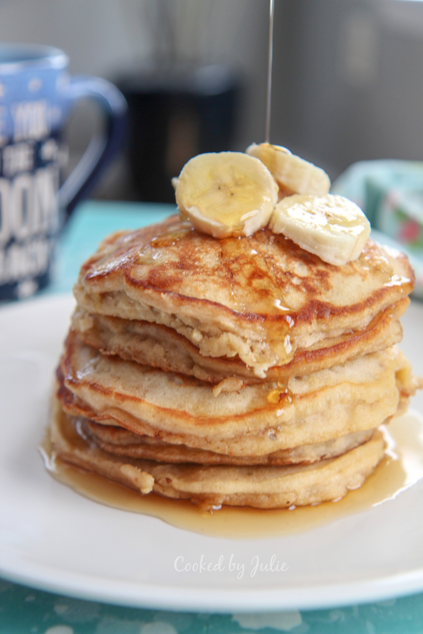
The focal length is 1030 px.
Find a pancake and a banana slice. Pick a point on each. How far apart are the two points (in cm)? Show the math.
Pancake: at (233, 409), depth ≈ 30.1 cm
Banana slice: at (226, 194), depth ≈ 32.0 cm
Difference in the image plane ≈ 6.5 cm
Depth difference = 32.0 - 30.1 = 1.9 cm
Total distance = √(difference in the image plane² + depth difference²) = √(6.5² + 1.9²) = 6.8 cm
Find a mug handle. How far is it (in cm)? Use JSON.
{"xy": [97, 142], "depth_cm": 53.4}
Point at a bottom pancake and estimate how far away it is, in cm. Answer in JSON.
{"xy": [219, 475], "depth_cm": 31.3}
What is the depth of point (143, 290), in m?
0.30
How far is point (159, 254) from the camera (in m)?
0.31
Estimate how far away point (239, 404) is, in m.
0.30
